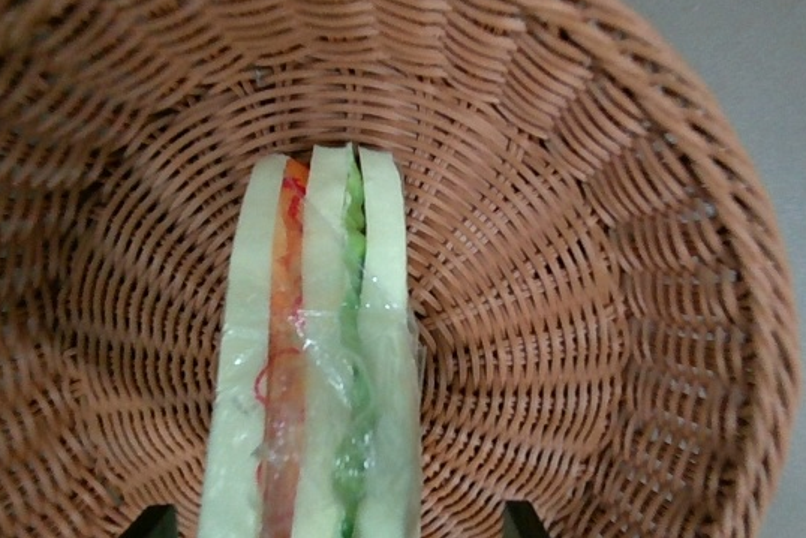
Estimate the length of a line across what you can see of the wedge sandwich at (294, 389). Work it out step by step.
Actual size ≈ 5.4 cm
Edge pixels: (216, 388), (418, 393)
Apparent size = sqrt((418 - 216)^2 + (393 - 388)^2) = 202 px
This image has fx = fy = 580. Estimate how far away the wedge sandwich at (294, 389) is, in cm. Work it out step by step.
Depth = focal length * actual size / apparent size = 580 * 5.4 / 202 = 15.5 cm
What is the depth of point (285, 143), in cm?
20.4
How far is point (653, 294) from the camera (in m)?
0.204
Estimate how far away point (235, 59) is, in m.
0.191
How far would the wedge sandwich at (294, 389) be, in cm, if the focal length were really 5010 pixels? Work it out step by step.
Depth = focal length * actual size / apparent size = 5010 * 5.4 / 202 = 133.9 cm
